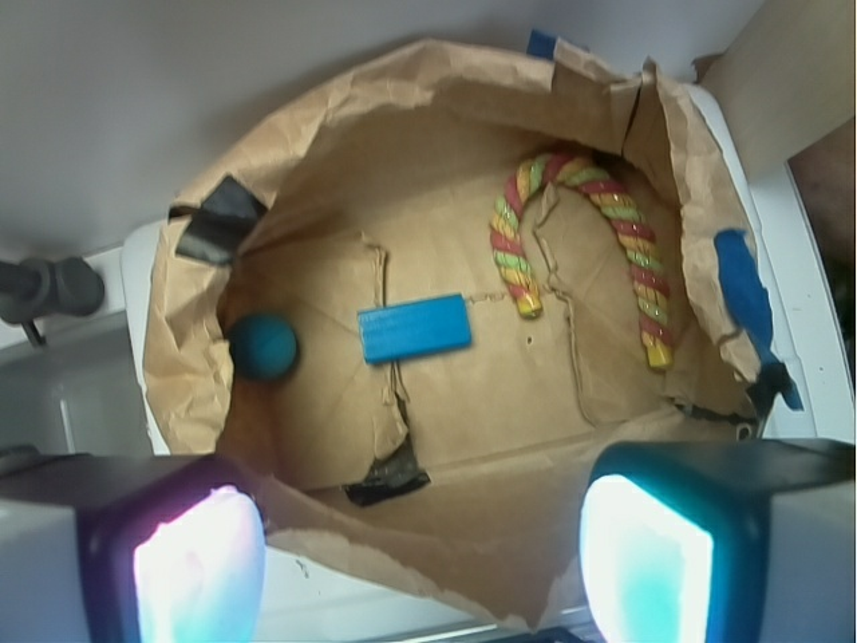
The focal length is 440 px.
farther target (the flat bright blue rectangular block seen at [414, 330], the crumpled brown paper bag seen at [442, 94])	the flat bright blue rectangular block
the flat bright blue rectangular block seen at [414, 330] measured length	6cm
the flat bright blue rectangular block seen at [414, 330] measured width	3cm
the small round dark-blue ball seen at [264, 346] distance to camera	25cm
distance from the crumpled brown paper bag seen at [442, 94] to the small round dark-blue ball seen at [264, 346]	16cm
